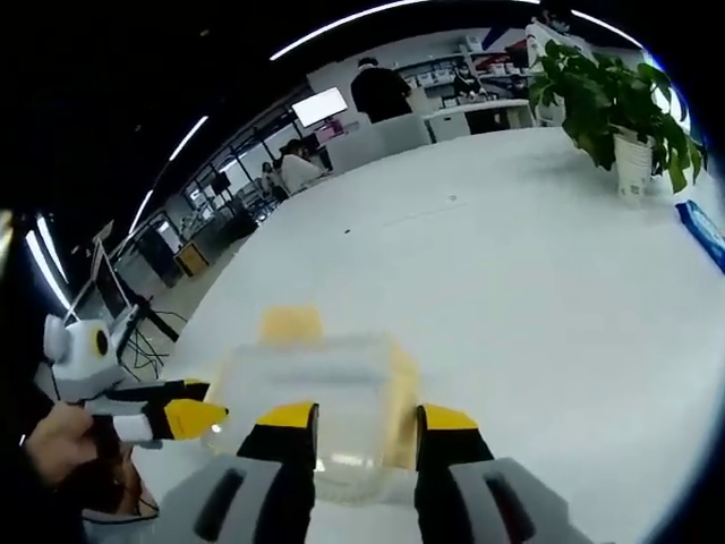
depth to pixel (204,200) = 440.5 centimetres
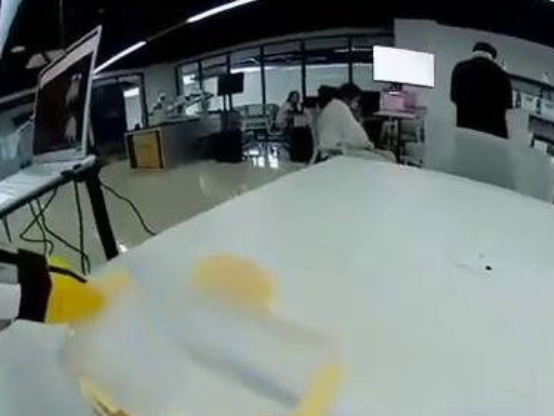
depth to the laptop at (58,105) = 49.1 centimetres
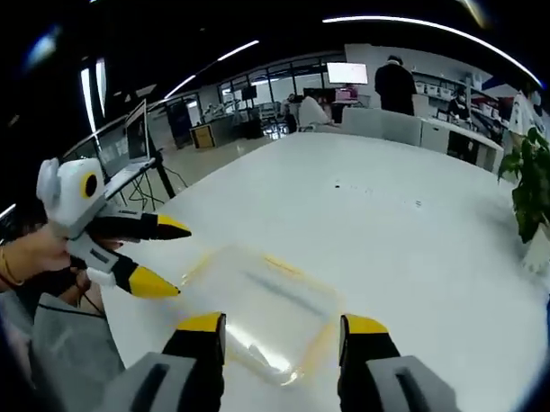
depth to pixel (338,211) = 37.1 centimetres
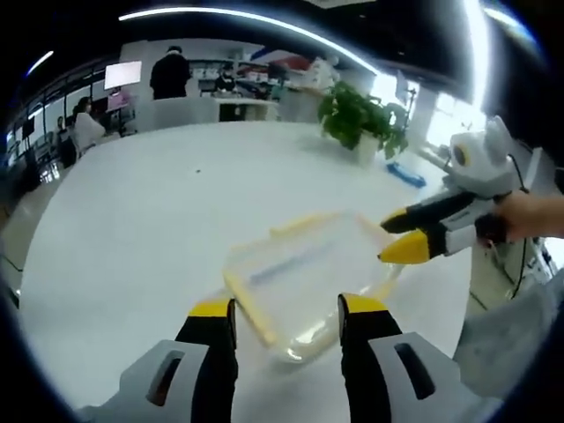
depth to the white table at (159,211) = 28.1 centimetres
